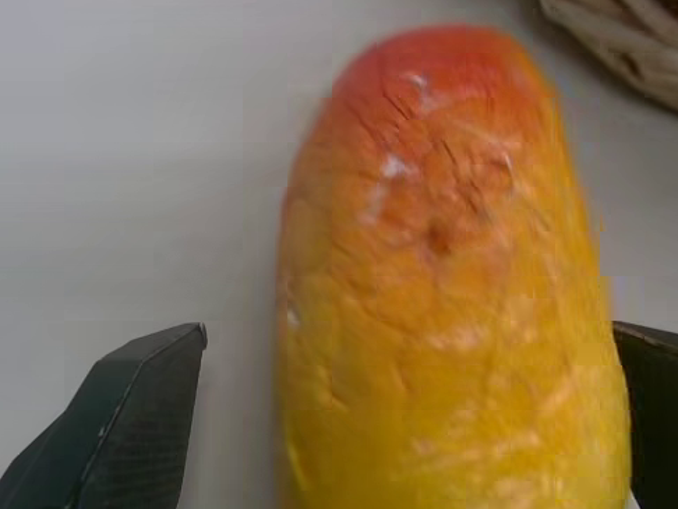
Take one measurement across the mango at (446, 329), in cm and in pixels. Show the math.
Actual size ≈ 4.4 cm
Edges: (275, 329), (610, 329)
Size in pixels = 610 - 275 = 335 px
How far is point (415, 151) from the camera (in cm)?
7.5
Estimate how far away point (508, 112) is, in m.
0.08
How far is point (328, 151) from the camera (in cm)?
7.5
